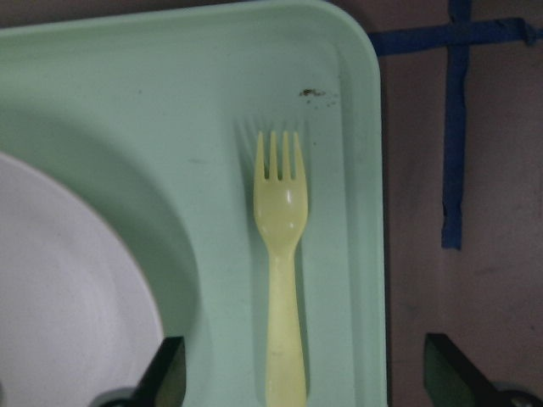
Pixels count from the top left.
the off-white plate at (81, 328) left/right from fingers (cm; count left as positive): 10.9
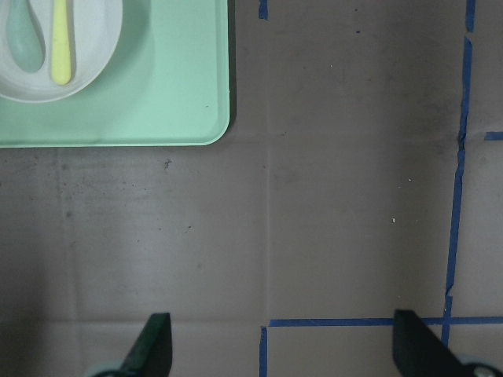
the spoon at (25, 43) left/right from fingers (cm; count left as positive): 27.1
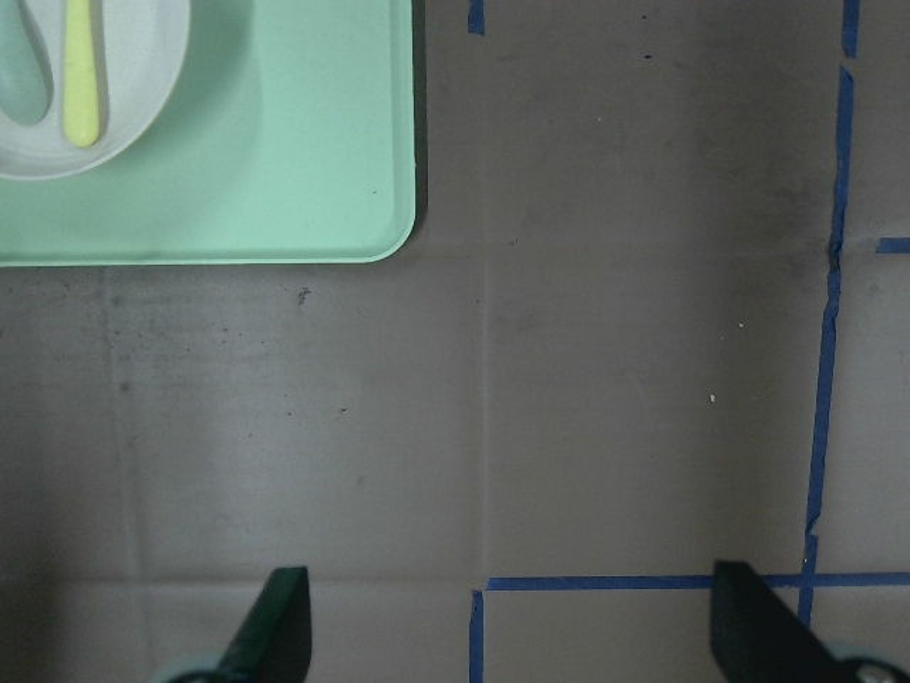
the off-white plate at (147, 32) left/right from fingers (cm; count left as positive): 20.7
